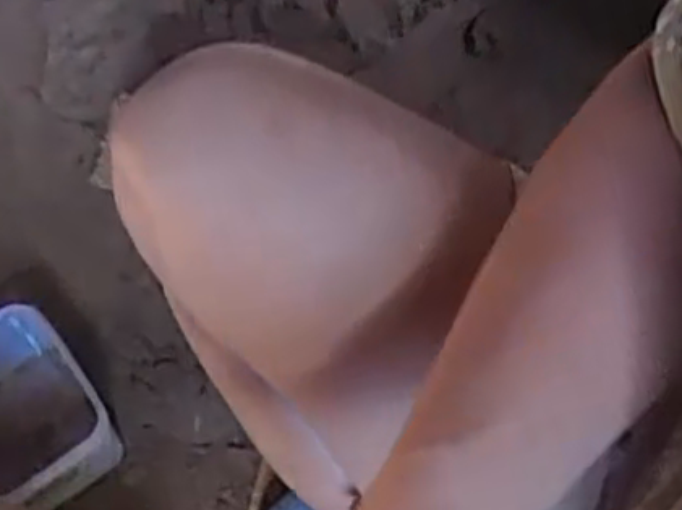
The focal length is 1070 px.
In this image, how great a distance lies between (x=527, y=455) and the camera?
1.198 feet

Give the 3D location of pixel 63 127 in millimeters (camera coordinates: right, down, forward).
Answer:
(-237, -108, 920)

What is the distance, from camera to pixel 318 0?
853mm

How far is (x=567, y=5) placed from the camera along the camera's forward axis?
962 mm

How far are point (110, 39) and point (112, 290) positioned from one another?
211 mm

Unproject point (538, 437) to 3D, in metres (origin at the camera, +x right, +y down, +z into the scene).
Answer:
(0.069, 0.064, 0.368)

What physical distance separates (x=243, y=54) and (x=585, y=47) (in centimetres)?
52.2

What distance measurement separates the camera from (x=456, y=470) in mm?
345

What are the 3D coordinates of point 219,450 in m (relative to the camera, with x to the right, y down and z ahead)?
(-0.096, 0.155, 0.831)

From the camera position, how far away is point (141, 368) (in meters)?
0.863

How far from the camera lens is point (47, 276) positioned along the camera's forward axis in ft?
2.925

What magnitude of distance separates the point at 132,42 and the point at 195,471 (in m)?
0.364

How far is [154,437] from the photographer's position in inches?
32.95

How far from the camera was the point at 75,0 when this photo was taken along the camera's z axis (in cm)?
88.9

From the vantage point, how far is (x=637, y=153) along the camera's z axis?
1.268 feet

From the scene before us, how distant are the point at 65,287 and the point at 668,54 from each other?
614 mm
